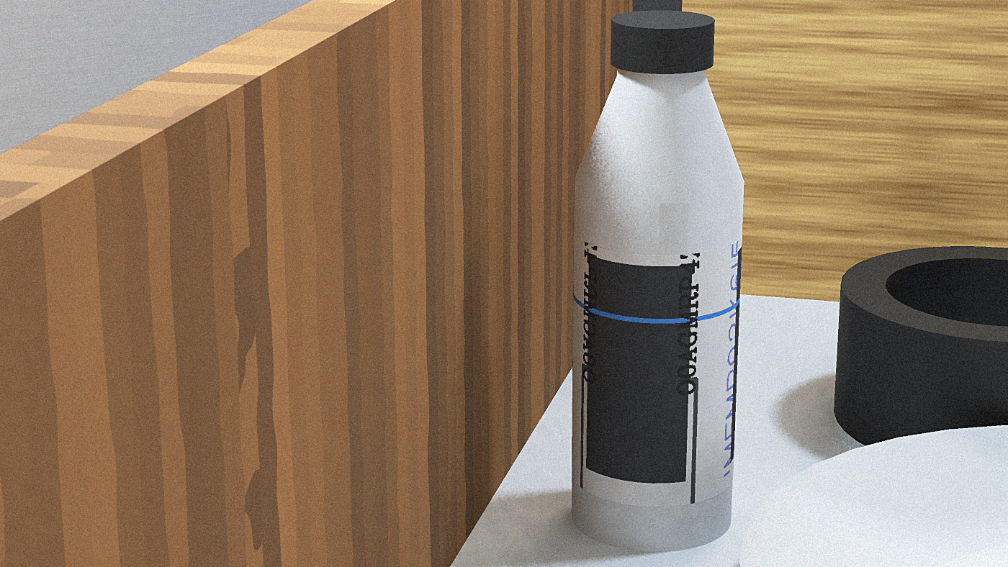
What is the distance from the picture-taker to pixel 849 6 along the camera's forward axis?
1044 millimetres

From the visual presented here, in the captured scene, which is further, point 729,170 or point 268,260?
point 729,170

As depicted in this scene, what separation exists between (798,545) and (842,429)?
134 millimetres

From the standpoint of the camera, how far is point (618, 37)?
55.0 centimetres

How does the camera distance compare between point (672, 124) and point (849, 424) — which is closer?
point (672, 124)

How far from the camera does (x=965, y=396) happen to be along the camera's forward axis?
0.626 metres

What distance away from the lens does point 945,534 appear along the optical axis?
1.886ft

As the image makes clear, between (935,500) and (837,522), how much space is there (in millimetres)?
41

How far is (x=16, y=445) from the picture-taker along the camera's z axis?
0.300 m

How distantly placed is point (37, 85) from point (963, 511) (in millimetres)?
2765

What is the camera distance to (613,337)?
56.3cm

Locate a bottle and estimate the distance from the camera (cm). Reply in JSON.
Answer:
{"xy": [657, 296], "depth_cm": 55.5}

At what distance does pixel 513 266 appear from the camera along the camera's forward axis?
2.043 ft

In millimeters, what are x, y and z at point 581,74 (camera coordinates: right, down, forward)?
(29, -77, 708)

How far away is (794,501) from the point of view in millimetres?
565

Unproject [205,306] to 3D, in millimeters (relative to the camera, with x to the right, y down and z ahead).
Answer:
(-58, 5, 371)

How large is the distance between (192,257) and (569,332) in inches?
14.57

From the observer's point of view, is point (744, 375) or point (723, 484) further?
point (744, 375)
